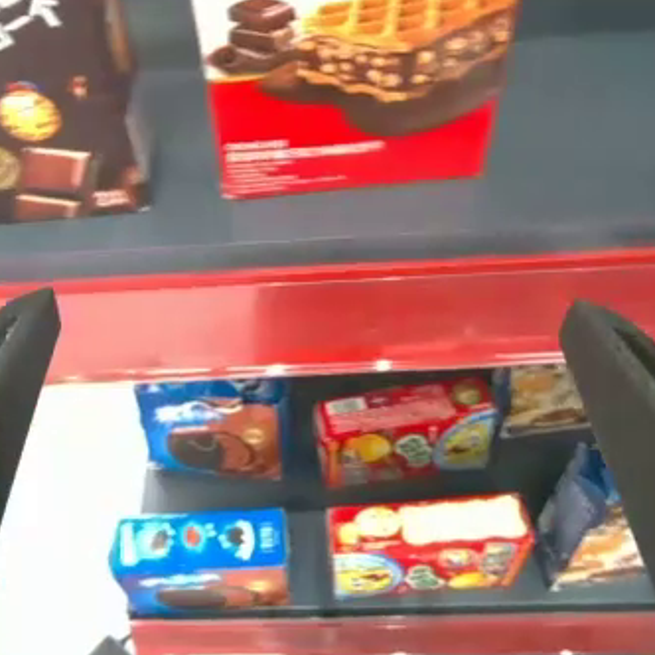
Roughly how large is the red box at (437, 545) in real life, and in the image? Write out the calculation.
Physical span ≈ 14.5 cm
Edges: (332, 554), (531, 538)
Span in the image = √((531 − 332)² + (554 − 538)²) = 200 px
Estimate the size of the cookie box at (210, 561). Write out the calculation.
Physical span ≈ 13.0 cm
Edges: (111, 567), (286, 557)
Span in the image = √((286 − 111)² + (567 − 557)²) = 175 px
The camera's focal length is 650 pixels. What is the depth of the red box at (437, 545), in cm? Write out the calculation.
Depth = focal length × physical span / span in the image = 650 × 14.5 / 200 = 47.1 cm
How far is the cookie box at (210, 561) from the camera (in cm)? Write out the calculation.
Depth = focal length × physical span / span in the image = 650 × 13.0 / 175 = 48.3 cm
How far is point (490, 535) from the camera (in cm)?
46.9
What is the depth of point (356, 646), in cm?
55.2
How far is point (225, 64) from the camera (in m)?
0.207
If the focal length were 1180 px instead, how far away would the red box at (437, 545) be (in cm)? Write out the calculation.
Depth = focal length × physical span / span in the image = 1180 × 14.5 / 200 = 85.5 cm
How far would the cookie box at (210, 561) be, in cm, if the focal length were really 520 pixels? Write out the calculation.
Depth = focal length × physical span / span in the image = 520 × 13.0 / 175 = 38.6 cm
